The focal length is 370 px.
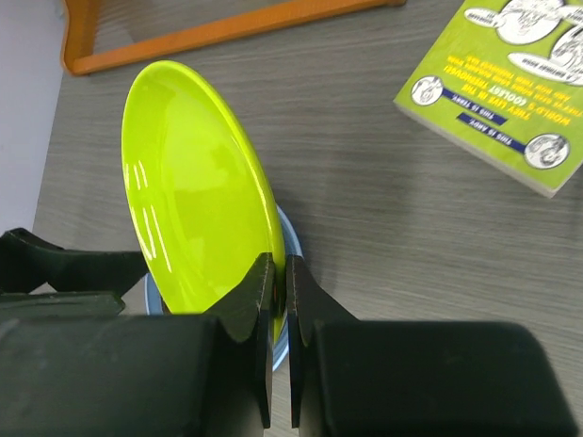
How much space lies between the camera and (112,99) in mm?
521

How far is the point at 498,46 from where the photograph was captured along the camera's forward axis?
0.822ft

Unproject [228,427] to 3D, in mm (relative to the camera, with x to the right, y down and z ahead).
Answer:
(-9, 31, 55)

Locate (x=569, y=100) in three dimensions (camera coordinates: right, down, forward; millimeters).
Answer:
(169, -72, 224)

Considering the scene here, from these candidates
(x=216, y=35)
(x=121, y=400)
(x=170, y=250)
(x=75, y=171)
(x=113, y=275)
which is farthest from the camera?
(x=75, y=171)

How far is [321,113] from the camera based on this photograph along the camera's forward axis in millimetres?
345

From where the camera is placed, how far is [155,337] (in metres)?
0.033

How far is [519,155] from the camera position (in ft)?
0.772

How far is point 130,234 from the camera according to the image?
0.467 metres

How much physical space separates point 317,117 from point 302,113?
0.058 feet

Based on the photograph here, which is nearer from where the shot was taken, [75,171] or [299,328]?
[299,328]

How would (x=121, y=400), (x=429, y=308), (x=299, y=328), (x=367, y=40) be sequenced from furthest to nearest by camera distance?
(x=367, y=40)
(x=429, y=308)
(x=299, y=328)
(x=121, y=400)

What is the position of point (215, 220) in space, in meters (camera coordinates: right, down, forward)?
(-0.040, 0.001, 0.192)

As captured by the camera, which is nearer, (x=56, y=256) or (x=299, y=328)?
(x=299, y=328)

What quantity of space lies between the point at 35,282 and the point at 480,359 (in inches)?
13.43

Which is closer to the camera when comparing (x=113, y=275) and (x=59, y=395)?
(x=59, y=395)

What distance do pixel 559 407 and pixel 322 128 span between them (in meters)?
0.328

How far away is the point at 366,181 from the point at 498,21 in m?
0.145

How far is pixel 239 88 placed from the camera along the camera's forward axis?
1.311 ft

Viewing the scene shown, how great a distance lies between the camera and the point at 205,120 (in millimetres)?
170

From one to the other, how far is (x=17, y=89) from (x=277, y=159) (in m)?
0.480

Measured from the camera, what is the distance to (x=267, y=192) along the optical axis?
127 mm

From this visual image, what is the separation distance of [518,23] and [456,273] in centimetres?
17.6
